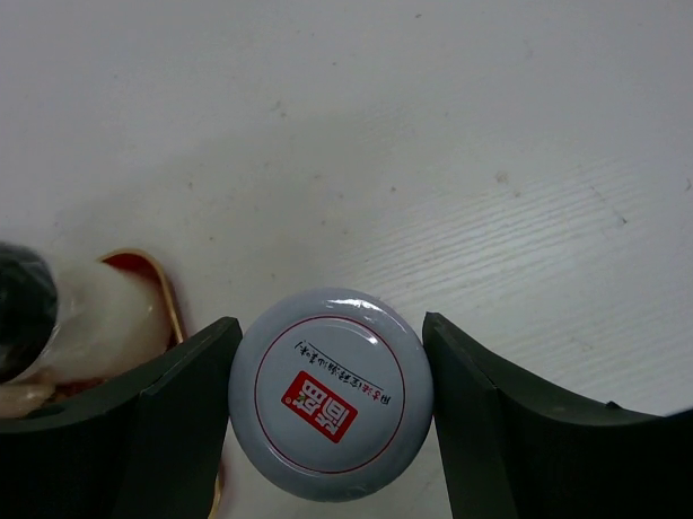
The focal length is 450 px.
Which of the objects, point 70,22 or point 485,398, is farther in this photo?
point 70,22

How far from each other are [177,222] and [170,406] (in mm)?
232

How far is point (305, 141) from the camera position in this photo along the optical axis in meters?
0.28

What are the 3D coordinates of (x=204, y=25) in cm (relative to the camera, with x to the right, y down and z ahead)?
(-10.1, -16.7, 31.8)

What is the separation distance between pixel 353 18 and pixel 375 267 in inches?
6.69

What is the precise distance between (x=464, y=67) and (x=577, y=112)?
7.1 centimetres

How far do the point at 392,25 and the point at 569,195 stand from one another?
6.14 inches

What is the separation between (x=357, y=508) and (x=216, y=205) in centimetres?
19.6

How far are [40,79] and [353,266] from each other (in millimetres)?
287

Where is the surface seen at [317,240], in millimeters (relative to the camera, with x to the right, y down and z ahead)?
(-17, -11, 266)

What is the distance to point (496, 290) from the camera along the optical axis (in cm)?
24.1

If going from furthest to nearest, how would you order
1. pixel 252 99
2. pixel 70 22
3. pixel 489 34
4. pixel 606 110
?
pixel 70 22 → pixel 252 99 → pixel 489 34 → pixel 606 110

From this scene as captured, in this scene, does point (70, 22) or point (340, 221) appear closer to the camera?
point (340, 221)

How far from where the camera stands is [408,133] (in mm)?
270

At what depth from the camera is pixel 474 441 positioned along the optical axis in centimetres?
6.3

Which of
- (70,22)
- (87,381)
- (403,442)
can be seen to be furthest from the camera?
(70,22)

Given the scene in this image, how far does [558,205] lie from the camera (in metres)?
0.24

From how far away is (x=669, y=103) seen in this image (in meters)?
0.24

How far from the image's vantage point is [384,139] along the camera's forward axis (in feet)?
0.89

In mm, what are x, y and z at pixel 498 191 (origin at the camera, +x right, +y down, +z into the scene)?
(86, -39, 252)

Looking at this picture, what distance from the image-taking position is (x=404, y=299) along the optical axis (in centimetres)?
24.9

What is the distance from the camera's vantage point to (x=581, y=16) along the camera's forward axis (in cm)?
26.6

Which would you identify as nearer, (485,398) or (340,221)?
(485,398)
